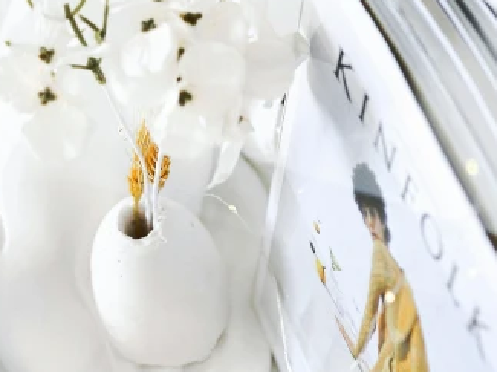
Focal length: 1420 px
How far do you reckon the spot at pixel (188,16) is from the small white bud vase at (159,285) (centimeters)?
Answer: 13
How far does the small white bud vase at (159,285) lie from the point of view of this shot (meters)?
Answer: 0.57
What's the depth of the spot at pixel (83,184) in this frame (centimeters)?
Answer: 65
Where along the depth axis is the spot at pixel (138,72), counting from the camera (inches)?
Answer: 20
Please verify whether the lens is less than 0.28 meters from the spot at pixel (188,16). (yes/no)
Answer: No.
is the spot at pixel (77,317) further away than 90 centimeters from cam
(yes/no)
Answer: No.
